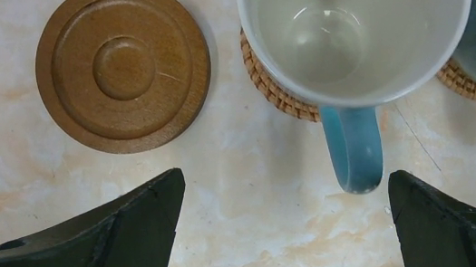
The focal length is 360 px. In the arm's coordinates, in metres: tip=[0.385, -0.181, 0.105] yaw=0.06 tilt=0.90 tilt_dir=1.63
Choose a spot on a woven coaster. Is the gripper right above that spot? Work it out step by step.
Woven coaster: pixel (306, 111)
Where the gripper would land: (287, 167)
Error right in the image ≈ 0.012 m
Error up in the image ≈ 0.036 m
Image right, in the arm's axes = (cos(yaw), sin(yaw)) = (cos(0.06), sin(0.06)) = (0.998, 0.060)
Image up, in the arm's axes = (-sin(yaw), cos(yaw)) = (-0.060, 0.998)
Move = error right × image right + error up × image up = 0.012 × (0.998, 0.060) + 0.036 × (-0.060, 0.998) = (0.010, 0.037) m
Target = tip + move = (0.385, -0.181) + (0.010, 0.037) = (0.395, -0.144) m
Length of the move = √(0.010² + 0.037²) = 0.038 m
Lined up (within 0.02 m)? 0.038 ≥ 0.02, so no
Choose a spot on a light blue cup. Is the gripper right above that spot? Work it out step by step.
Light blue cup: pixel (318, 16)
Where the gripper would land: (287, 167)
Error right in the image ≈ 0.020 m
Error up in the image ≈ 0.094 m
Image right, in the arm's axes = (cos(yaw), sin(yaw)) = (cos(0.06), sin(0.06)) = (0.998, 0.060)
Image up, in the arm's axes = (-sin(yaw), cos(yaw)) = (-0.060, 0.998)
Move = error right × image right + error up × image up = 0.020 × (0.998, 0.060) + 0.094 × (-0.060, 0.998) = (0.014, 0.095) m
Target = tip + move = (0.385, -0.181) + (0.014, 0.095) = (0.399, -0.086) m
Length of the move = √(0.014² + 0.095²) = 0.096 m
Lined up (within 0.02 m)? 0.096 ≥ 0.02, so no
